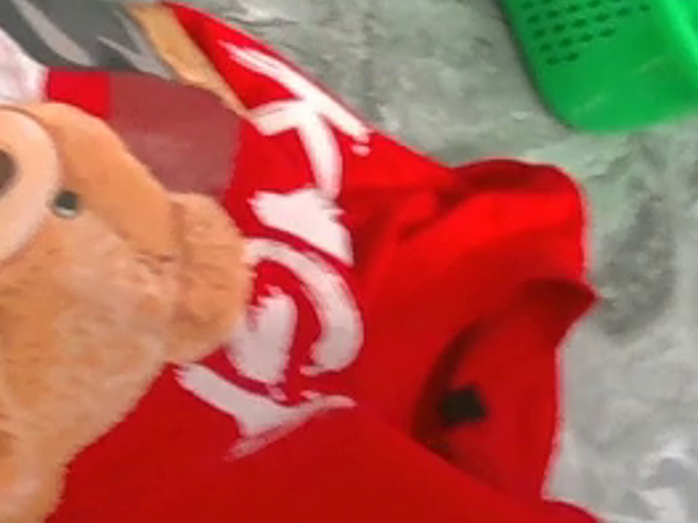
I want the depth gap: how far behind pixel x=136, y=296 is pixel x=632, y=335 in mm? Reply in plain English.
207 millimetres behind.
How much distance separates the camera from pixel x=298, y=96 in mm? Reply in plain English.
It's 375 millimetres away.
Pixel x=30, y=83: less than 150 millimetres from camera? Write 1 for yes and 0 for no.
0
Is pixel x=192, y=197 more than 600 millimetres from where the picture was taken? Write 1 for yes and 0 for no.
0
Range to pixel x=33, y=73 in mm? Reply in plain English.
301 millimetres.
